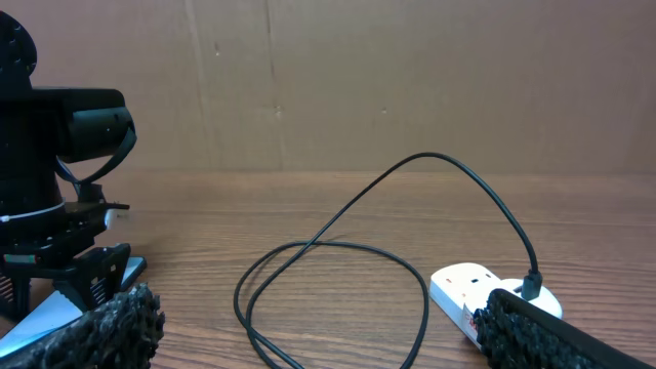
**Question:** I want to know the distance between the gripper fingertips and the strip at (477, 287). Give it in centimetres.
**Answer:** 26.7 cm.

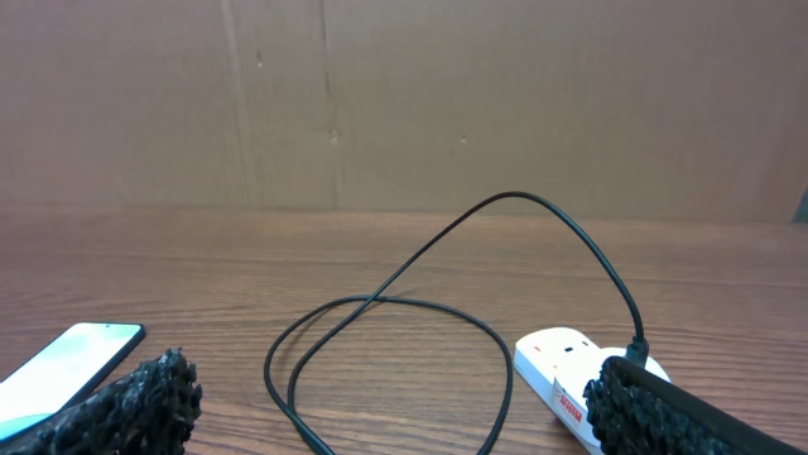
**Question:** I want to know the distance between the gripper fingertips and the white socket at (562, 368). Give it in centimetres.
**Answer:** 24.8 cm.

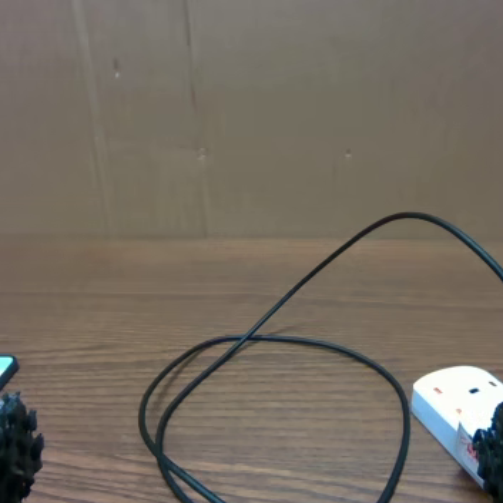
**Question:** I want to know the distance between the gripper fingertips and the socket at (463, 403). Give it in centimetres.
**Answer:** 26.1 cm.

